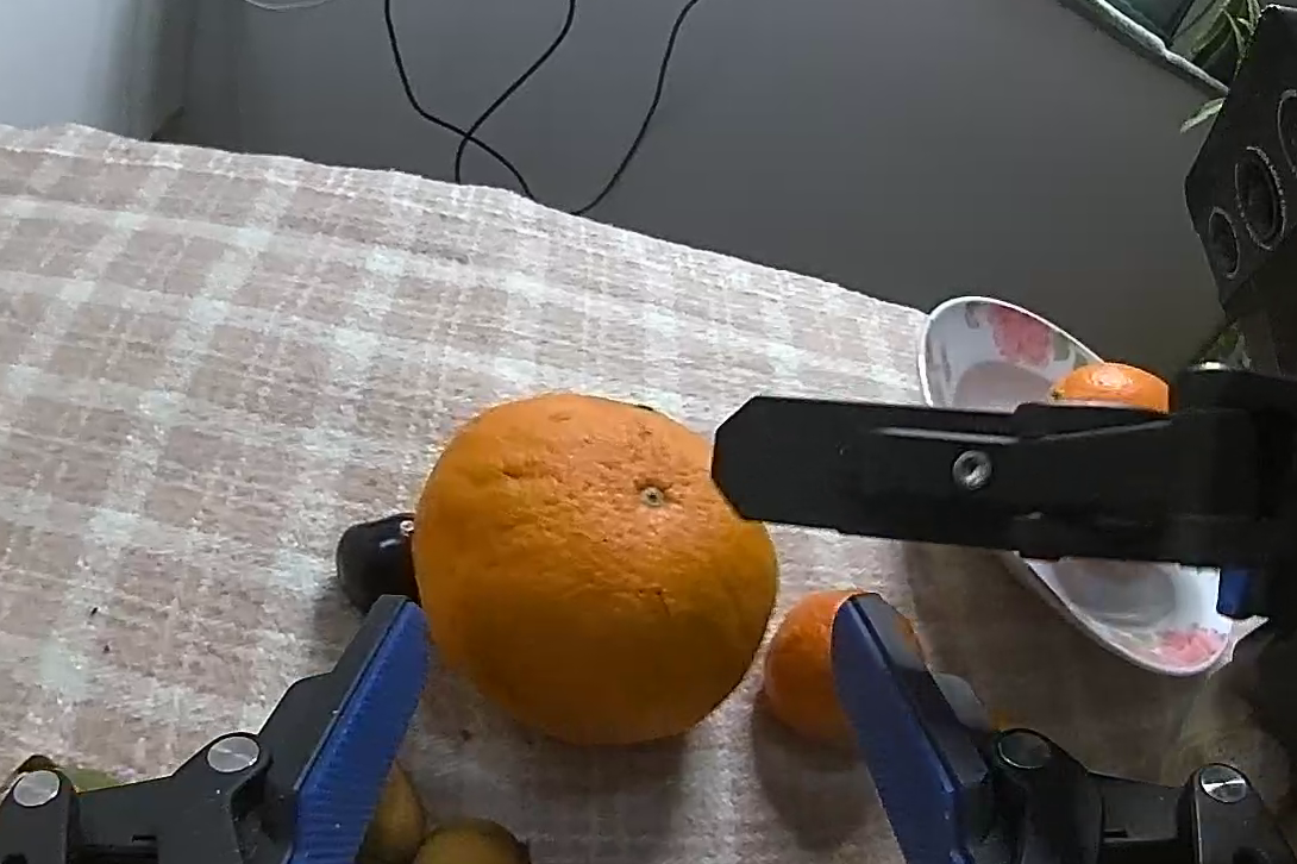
To sit in the horizontal centre of the image, should the plate located at x=976, y=351 move right or left?
left

Does the big orange located at x=595, y=565 span less than 0.1 m in width? (Y/N)
Y

From the camera's view, does the plate located at x=976, y=351 sit to the right or to the left of the big orange located at x=595, y=565?
right

The checked cloth located at x=113, y=363 is the target. Which way does the plate located at x=976, y=351 have to move in the image to reach it, right or left?
left

